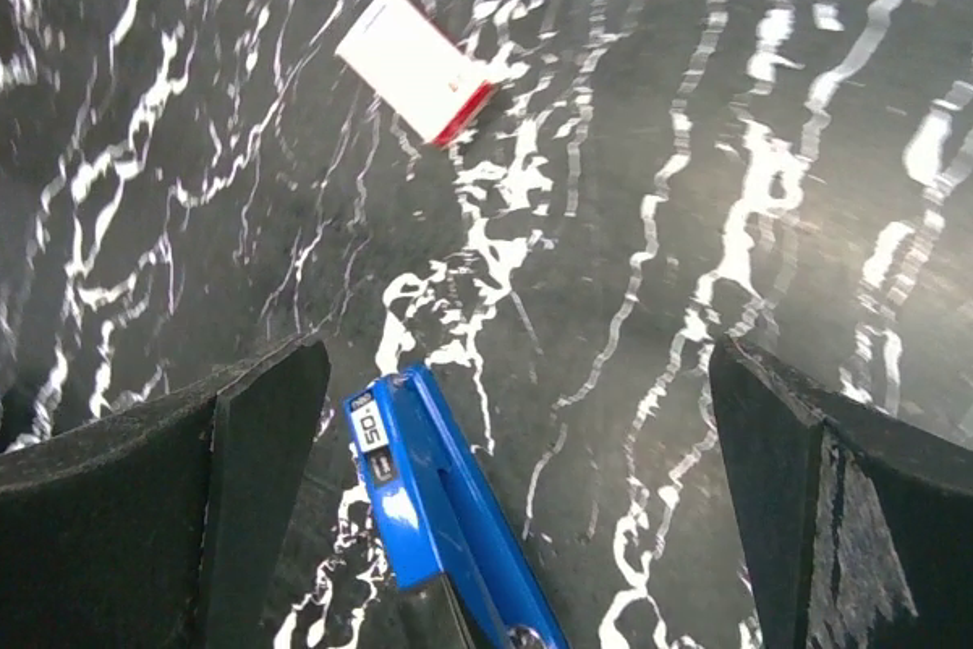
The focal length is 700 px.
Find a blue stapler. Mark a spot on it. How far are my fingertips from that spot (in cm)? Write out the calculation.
Where the fingertips would meet: at (513, 351), depth ≈ 14.9 cm
Blue stapler: at (475, 604), depth ≈ 26.9 cm
Ahead = object depth - fingertip depth = 26.9 - 14.9 = 12.0 cm
Right of the fingertips ≈ -2.1 cm
Down from the fingertips ≈ 11.2 cm
Distance = √(ahead² + right² + down²) = √(12.0² + (-2.1)² + 11.2²) = 16.5 cm
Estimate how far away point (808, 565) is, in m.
0.10
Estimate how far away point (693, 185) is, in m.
0.29
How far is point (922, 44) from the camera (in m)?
0.26
